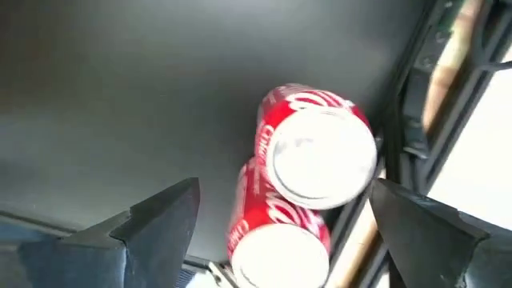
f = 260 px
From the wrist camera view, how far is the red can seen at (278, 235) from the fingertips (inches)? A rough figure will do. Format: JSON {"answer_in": 2}
